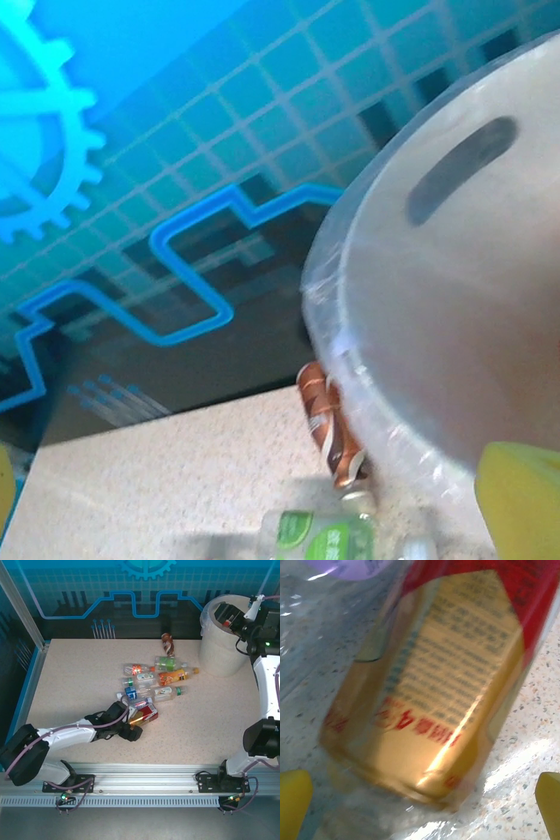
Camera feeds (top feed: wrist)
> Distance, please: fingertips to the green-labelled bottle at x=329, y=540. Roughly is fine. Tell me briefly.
About 38 centimetres.
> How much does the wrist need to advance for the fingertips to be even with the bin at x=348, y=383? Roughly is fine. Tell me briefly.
About 11 centimetres along the axis.
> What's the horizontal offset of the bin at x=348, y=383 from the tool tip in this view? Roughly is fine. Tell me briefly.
5 centimetres to the right, roughly.
